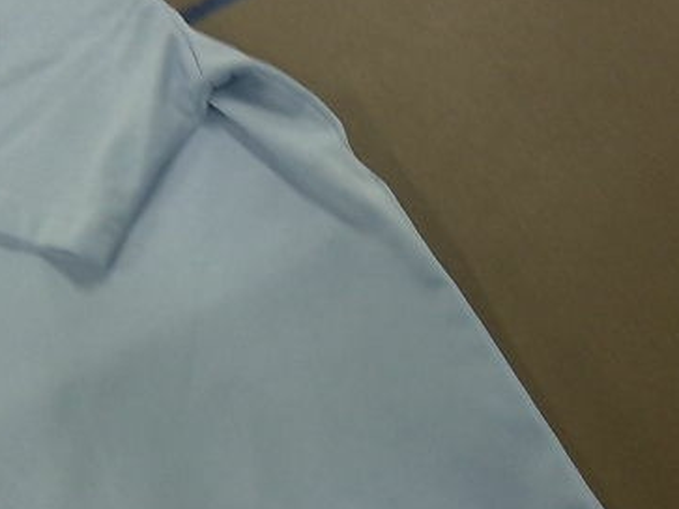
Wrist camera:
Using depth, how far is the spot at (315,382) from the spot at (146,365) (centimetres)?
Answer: The vector from the spot at (315,382) to the spot at (146,365) has a length of 6.6 cm.
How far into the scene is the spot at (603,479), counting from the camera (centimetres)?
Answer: The distance between the lens and the spot at (603,479) is 28.2 cm.
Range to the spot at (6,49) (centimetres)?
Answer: In camera coordinates, the spot at (6,49) has a depth of 40.0 cm.
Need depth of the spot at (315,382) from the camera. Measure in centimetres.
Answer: Measured from the camera, the spot at (315,382) is 31.1 cm away.
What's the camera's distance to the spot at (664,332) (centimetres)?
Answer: The distance from the camera to the spot at (664,332) comes out to 29.4 cm.
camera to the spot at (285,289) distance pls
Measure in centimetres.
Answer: Looking through the camera, the spot at (285,289) is about 32.7 cm away.
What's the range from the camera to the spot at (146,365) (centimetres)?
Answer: The z-distance from the camera to the spot at (146,365) is 32.6 cm.
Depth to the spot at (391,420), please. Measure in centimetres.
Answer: The distance between the lens and the spot at (391,420) is 30.1 cm.
